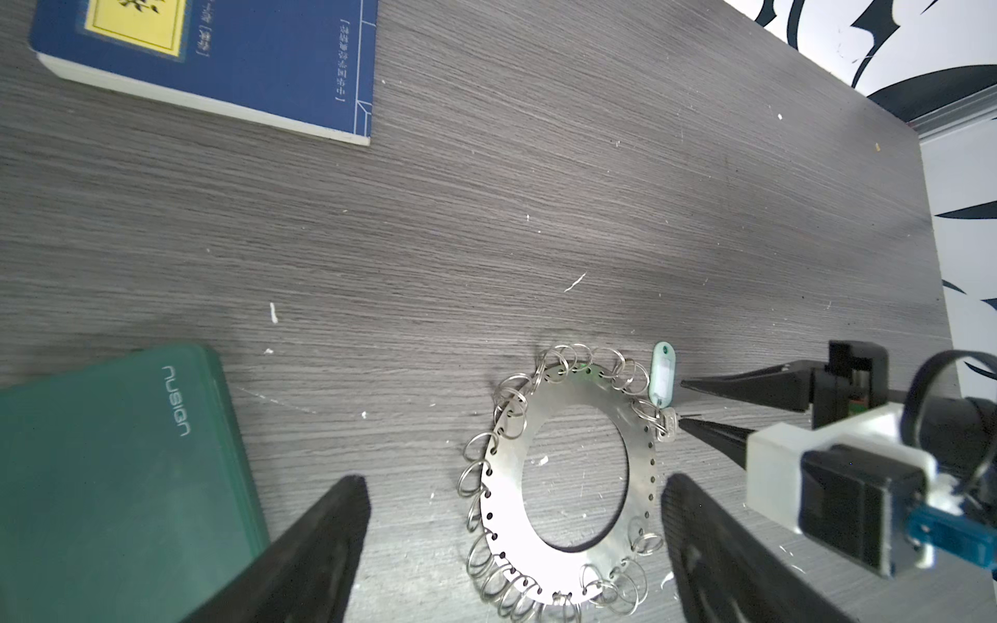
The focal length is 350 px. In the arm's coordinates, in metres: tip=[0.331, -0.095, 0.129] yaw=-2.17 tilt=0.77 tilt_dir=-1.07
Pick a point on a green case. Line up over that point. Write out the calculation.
Green case: at (133, 526)
Going straight down, the gripper lands at: (424, 433)
Offset right in the picture ~ -0.112 m
Offset up in the picture ~ -0.021 m
Picture right, in the arm's axes = (cos(yaw), sin(yaw)) = (cos(-2.17), sin(-2.17)) = (-0.564, -0.826)
Picture up, in the arm's axes = (-sin(yaw), cos(yaw)) = (0.826, -0.564)
Move = offset right * picture right + offset up * picture up = -0.112 * (-0.564, -0.826) + (-0.021) * (0.826, -0.564) = (0.046, 0.104) m
Target = tip + move = (0.331, -0.095) + (0.046, 0.104) = (0.377, 0.009) m
Length of the move = sqrt(0.046**2 + 0.104**2) = 0.114 m
Already lined up (within 0.02 m)? 0.114 >= 0.02, so no
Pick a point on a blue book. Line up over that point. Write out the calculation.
Blue book: at (265, 61)
Going straight down, the gripper lands at: (424, 433)
Offset right in the picture ~ -0.094 m
Offset up in the picture ~ 0.182 m
Picture right, in the arm's axes = (cos(yaw), sin(yaw)) = (cos(-2.17), sin(-2.17)) = (-0.564, -0.826)
Picture up, in the arm's axes = (-sin(yaw), cos(yaw)) = (0.826, -0.564)
Move = offset right * picture right + offset up * picture up = -0.094 * (-0.564, -0.826) + 0.182 * (0.826, -0.564) = (0.203, -0.025) m
Target = tip + move = (0.331, -0.095) + (0.203, -0.025) = (0.534, -0.120) m
Length of the move = sqrt(0.203**2 + (-0.025)**2) = 0.205 m
Already lined up (within 0.02 m)? 0.205 >= 0.02, so no
